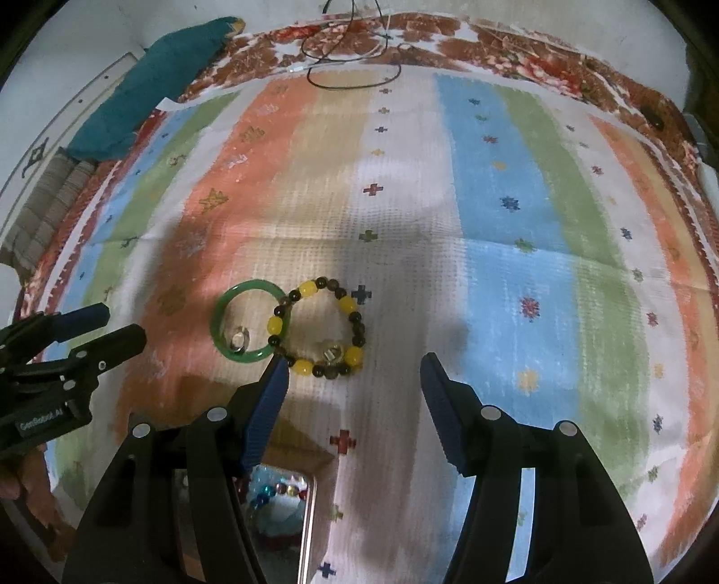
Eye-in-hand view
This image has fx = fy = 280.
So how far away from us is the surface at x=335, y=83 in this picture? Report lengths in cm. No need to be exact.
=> 37 centimeters
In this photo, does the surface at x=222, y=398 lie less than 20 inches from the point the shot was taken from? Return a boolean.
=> true
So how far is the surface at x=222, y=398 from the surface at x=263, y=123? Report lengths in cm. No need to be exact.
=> 37 centimeters
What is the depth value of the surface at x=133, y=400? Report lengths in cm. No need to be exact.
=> 19 centimeters
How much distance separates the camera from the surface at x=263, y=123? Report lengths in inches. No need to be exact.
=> 13 inches
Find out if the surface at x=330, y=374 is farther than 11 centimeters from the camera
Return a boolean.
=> true
